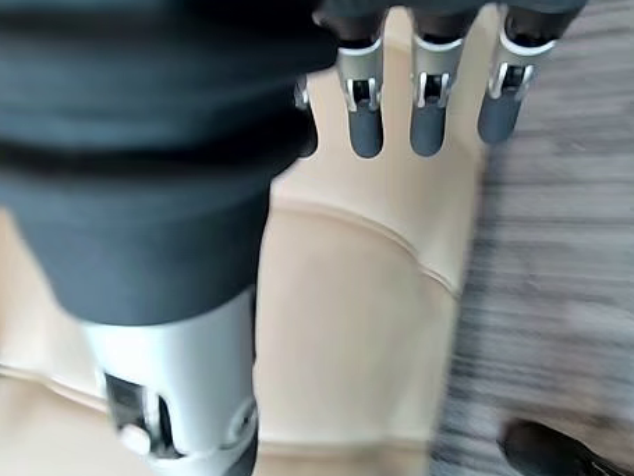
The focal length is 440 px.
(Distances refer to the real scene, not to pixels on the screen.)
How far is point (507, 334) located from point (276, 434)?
41.6 cm

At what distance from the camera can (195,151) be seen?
0.187ft

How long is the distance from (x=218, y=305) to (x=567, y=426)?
620 mm

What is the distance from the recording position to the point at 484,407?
59.8cm

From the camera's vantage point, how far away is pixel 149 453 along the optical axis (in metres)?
0.083

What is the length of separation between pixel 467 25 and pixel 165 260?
10.7 cm

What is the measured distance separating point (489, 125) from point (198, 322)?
146 mm

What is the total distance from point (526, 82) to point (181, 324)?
0.141 metres

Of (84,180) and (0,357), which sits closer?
(84,180)

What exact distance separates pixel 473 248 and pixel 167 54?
669mm

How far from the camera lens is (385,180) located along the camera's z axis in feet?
1.377

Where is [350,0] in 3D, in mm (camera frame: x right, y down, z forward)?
(6, -41, 76)

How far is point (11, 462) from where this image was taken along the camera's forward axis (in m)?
0.365

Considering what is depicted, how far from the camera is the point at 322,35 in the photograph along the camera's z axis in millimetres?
64

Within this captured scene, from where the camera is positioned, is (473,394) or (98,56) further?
(473,394)

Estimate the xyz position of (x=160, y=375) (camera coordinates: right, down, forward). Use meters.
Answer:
(-0.027, 0.024, 0.077)

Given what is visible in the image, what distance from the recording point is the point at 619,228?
0.579 m

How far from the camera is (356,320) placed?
1.237 ft

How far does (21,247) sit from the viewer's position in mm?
475

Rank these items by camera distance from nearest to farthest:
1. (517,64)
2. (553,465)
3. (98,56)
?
(98,56)
(517,64)
(553,465)

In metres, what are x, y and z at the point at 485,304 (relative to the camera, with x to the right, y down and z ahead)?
(0.248, 0.097, 0.634)

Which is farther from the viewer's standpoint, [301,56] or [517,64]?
[517,64]

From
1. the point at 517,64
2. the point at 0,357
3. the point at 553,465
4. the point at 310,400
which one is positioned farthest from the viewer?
the point at 553,465
